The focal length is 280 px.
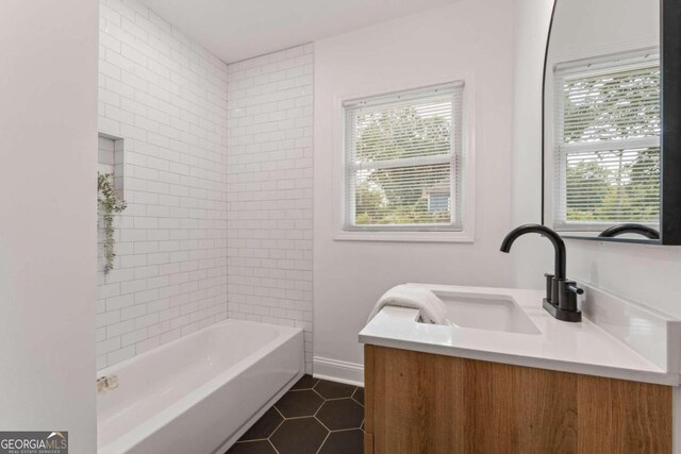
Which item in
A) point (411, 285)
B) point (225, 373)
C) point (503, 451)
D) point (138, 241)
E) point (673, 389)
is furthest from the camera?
point (138, 241)

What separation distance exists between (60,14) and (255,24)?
5.89 ft

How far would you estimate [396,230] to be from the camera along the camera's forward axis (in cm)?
217

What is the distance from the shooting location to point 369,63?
2211 millimetres

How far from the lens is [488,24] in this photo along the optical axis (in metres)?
1.90

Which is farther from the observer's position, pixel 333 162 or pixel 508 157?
pixel 333 162

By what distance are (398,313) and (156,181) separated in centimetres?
202

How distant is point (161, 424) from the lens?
4.06 ft

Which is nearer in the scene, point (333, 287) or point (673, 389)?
point (673, 389)

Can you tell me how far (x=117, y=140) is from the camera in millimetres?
1893

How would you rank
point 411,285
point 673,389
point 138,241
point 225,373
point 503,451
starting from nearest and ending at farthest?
point 673,389 → point 503,451 → point 411,285 → point 225,373 → point 138,241

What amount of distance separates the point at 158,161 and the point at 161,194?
243mm

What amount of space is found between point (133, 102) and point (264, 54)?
1190 millimetres

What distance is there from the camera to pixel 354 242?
224 centimetres

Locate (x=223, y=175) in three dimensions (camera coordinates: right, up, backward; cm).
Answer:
(-111, 49, -269)

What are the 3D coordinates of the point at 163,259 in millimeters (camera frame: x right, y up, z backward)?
(-1335, -248, -2135)

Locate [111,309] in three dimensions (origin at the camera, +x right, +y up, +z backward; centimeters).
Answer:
(-147, -53, -181)

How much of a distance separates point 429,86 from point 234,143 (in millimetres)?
1777

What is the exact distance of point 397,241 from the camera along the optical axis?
2.12 meters

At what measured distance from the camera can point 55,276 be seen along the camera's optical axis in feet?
2.35

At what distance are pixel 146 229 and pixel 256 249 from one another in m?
0.87

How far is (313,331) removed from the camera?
7.76 feet
